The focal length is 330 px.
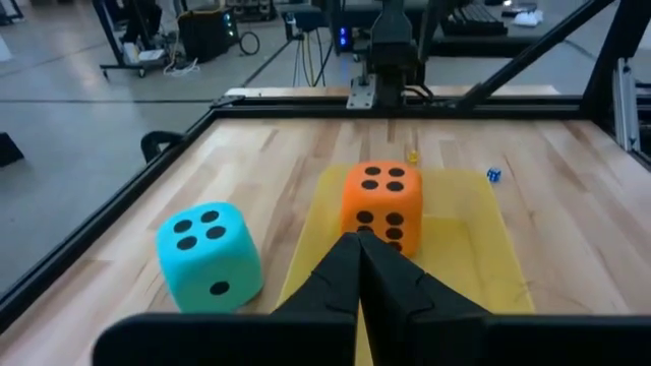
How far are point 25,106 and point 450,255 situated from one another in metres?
4.68

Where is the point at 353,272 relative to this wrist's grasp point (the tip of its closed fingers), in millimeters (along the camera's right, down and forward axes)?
(-4, 1, -34)

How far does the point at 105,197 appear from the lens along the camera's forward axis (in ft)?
6.70

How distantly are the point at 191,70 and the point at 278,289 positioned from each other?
4.50 metres

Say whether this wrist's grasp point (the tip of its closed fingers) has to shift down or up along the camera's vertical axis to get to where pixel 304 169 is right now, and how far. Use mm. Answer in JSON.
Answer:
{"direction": "up", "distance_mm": 46}

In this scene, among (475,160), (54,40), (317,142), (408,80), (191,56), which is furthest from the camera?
(54,40)

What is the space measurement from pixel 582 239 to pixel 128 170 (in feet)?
8.46

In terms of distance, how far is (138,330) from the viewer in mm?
35

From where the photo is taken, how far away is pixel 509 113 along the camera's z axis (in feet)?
2.01

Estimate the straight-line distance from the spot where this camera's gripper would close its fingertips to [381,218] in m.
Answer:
0.22

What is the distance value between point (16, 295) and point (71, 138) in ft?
10.30

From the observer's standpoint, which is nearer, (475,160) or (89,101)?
(475,160)

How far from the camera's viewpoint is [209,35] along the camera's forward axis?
14.156 feet

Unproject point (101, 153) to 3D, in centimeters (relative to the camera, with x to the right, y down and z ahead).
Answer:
(-178.0, -26.1, 255.6)

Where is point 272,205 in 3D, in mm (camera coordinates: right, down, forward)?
(-78, 27, 455)

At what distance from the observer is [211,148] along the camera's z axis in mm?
601

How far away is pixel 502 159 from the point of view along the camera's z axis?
1.673ft

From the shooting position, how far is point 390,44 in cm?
56.0

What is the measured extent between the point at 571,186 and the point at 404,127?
0.916 ft

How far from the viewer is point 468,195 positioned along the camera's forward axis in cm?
38.5

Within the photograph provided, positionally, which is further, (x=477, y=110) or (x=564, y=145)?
(x=477, y=110)

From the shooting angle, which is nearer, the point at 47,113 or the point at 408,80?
the point at 408,80

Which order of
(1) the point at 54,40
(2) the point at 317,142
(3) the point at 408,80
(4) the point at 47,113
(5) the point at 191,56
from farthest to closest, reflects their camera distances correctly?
(1) the point at 54,40 > (5) the point at 191,56 > (4) the point at 47,113 > (3) the point at 408,80 > (2) the point at 317,142

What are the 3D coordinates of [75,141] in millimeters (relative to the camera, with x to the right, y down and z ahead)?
(-2135, -376, 2753)

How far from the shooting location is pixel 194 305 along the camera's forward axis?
297 millimetres

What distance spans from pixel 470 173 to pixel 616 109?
0.36 meters

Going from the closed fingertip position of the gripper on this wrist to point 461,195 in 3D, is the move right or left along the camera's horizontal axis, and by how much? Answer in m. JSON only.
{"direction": "right", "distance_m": 0.147}
